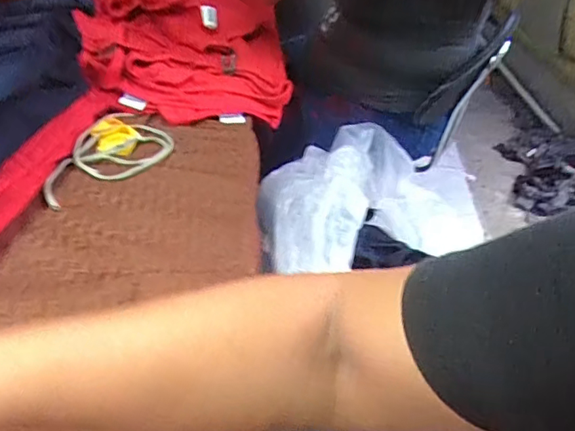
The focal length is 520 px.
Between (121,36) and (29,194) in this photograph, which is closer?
(29,194)

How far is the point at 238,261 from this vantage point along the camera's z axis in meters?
0.517

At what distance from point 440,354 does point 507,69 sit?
7.709 ft

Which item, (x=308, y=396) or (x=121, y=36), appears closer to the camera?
(x=308, y=396)

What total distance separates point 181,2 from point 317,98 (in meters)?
0.344

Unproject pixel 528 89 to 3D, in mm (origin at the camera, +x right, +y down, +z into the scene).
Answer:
(1081, -566, 2326)

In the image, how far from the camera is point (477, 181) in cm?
191.2

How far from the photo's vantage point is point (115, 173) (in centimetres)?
63.6

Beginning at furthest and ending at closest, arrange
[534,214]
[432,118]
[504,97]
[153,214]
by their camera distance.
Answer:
1. [504,97]
2. [534,214]
3. [432,118]
4. [153,214]

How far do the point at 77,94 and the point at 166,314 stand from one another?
1.683ft

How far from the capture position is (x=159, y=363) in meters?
0.259

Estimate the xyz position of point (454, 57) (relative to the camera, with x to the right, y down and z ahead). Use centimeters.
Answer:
(35.7, -33.6, 110.7)

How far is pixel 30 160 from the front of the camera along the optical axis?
0.601 meters

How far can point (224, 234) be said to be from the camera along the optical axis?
0.556m

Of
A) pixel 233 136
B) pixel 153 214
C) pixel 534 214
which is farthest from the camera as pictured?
pixel 534 214

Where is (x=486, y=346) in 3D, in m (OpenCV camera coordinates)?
(0.081, 0.054, 0.212)

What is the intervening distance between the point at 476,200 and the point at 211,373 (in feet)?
5.648

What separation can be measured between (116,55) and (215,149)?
0.230 metres

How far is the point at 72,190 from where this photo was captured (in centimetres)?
59.7

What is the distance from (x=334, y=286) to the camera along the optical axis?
29.6 centimetres

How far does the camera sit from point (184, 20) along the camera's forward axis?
2.949 ft

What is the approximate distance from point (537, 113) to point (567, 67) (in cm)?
23.7

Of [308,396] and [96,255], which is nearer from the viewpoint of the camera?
[308,396]
